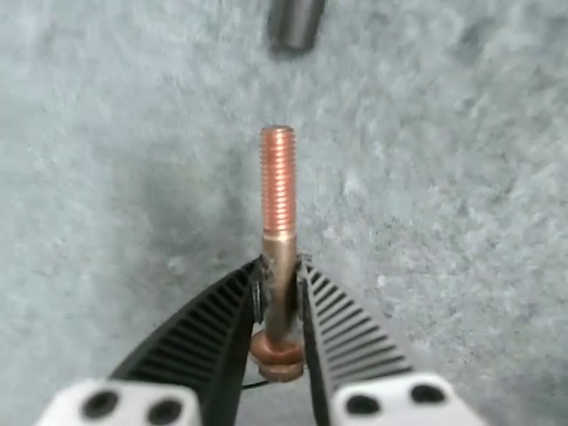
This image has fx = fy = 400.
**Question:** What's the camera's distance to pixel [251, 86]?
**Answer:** 16.9 centimeters

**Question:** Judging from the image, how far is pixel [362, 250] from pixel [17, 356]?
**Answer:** 27.4 centimeters

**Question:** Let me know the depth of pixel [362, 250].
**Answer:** 17.4 centimeters

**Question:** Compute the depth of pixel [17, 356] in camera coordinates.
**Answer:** 29.3 centimeters

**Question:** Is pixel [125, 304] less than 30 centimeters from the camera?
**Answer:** Yes

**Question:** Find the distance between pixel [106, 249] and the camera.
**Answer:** 22.8 centimeters

